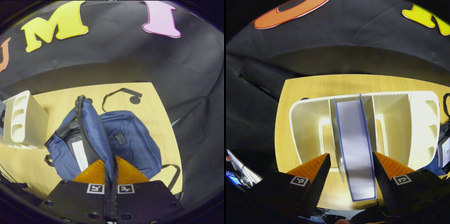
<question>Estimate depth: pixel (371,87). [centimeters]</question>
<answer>34.3cm</answer>
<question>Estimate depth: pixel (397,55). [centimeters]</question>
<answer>24.0cm</answer>
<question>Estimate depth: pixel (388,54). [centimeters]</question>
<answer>24.5cm</answer>
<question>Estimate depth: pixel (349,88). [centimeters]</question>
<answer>34.8cm</answer>
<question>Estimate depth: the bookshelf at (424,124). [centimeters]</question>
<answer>15.3cm</answer>
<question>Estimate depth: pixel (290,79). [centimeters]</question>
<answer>38.7cm</answer>
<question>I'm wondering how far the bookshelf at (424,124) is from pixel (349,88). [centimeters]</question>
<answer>27.5cm</answer>
